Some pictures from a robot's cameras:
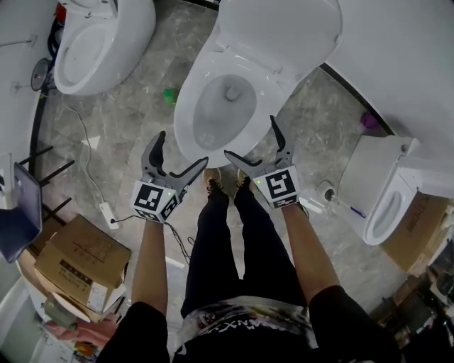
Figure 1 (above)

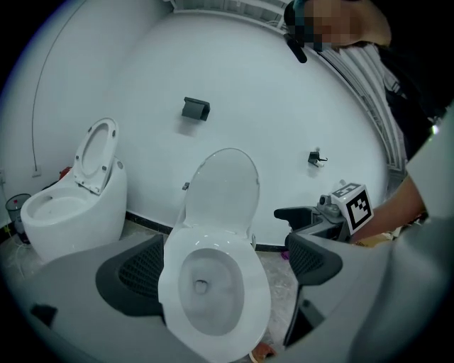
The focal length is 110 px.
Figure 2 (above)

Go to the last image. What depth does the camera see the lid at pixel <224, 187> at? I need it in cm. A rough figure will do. 51 cm
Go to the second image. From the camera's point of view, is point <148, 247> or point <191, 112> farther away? point <191, 112>
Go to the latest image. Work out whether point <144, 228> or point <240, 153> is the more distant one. point <144, 228>
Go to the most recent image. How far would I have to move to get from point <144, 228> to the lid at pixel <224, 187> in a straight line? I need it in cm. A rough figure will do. 86 cm
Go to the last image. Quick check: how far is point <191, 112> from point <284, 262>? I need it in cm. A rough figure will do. 151 cm
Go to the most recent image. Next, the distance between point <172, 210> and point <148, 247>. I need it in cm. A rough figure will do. 84 cm
